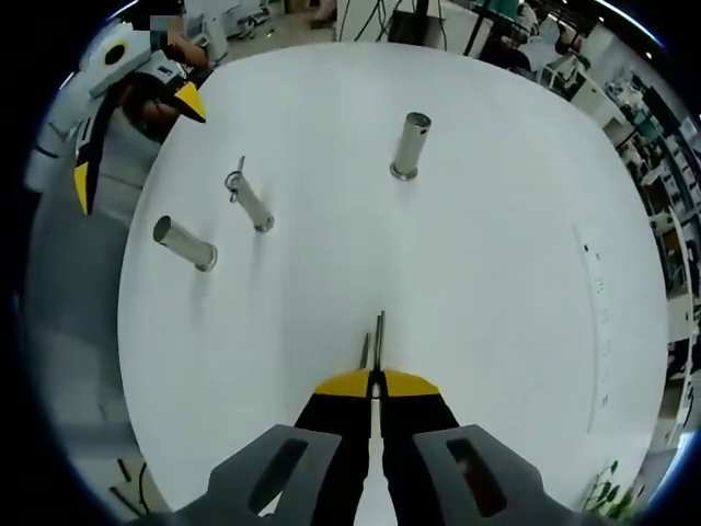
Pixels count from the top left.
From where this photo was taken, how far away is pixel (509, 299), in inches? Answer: 7 inches
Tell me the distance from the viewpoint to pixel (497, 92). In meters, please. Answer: 0.28 meters
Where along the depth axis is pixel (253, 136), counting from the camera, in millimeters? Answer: 211 millimeters
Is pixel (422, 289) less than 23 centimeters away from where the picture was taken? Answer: yes
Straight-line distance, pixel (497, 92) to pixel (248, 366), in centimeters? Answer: 53 centimeters
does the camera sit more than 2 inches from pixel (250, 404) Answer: yes
